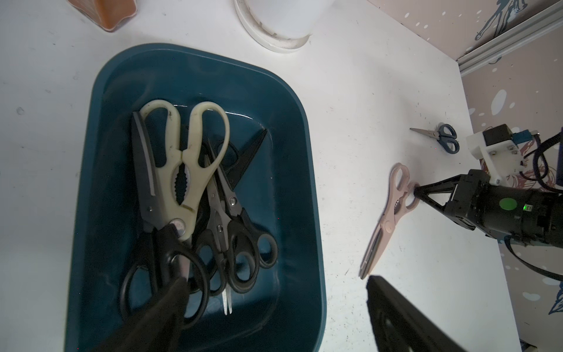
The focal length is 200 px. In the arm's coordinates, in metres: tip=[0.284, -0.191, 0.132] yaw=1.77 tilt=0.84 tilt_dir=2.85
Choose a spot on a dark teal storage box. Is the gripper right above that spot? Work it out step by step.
Dark teal storage box: at (276, 320)
Where the gripper would land: (232, 258)
Gap right in the image ≈ 0.051 m
Gap up in the image ≈ -0.059 m
Image right, in the arm's axes = (cos(yaw), sin(yaw)) = (cos(1.77), sin(1.77)) = (-0.198, 0.980)
Image up, in the arm's axes = (-sin(yaw), cos(yaw)) = (-0.980, -0.198)
Move = gap right × image right + gap up × image up = 0.051 × (-0.198, 0.980) + (-0.059) × (-0.980, -0.198) = (0.048, 0.062) m
New position = tip + move = (0.284, -0.191) + (0.048, 0.062) = (0.332, -0.129) m
Distance to move = √(0.048² + 0.062²) = 0.078 m
Lined up (within 0.02 m)? 0.078 ≥ 0.02, so no
